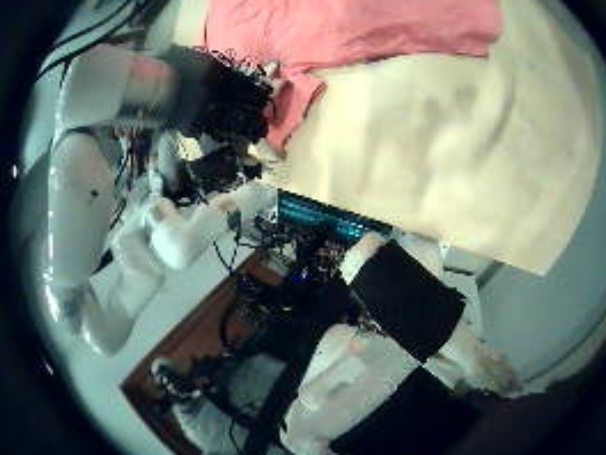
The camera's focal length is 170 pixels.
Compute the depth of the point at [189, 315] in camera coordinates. 1359 millimetres
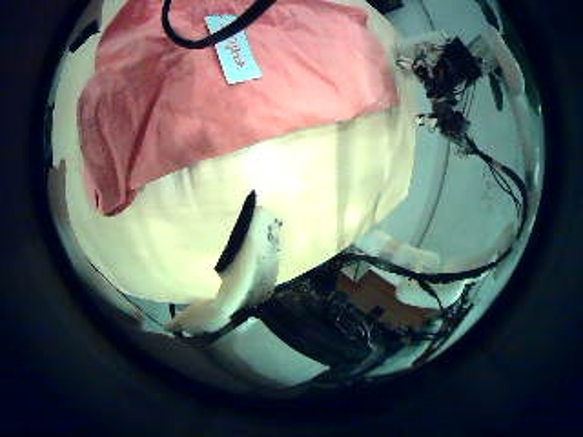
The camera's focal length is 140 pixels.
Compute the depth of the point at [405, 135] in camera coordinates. 417 millimetres
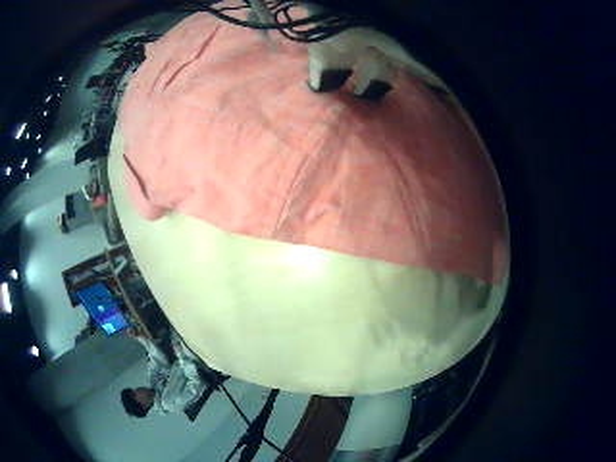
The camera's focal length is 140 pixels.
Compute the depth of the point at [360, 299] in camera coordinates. 74 millimetres
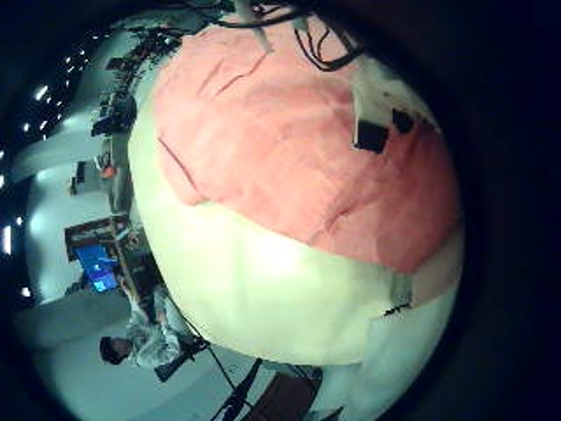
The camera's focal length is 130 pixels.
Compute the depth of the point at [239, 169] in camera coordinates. 119 millimetres
